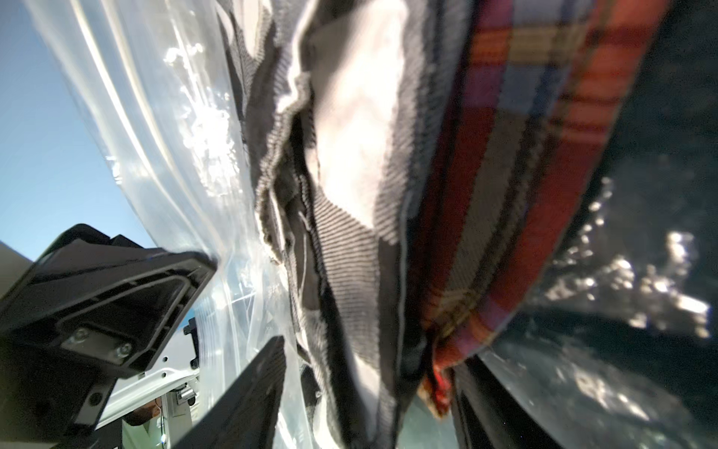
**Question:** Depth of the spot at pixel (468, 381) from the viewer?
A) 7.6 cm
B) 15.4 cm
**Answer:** A

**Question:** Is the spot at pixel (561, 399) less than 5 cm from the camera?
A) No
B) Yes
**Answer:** A

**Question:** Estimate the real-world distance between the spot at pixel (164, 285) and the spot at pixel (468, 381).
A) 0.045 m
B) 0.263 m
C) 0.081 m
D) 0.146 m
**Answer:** D

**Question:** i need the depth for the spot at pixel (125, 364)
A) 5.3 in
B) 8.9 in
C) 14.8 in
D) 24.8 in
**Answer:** A

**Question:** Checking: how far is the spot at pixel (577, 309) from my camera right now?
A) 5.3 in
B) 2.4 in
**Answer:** B

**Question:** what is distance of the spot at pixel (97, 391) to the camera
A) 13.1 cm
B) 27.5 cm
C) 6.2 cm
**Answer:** A

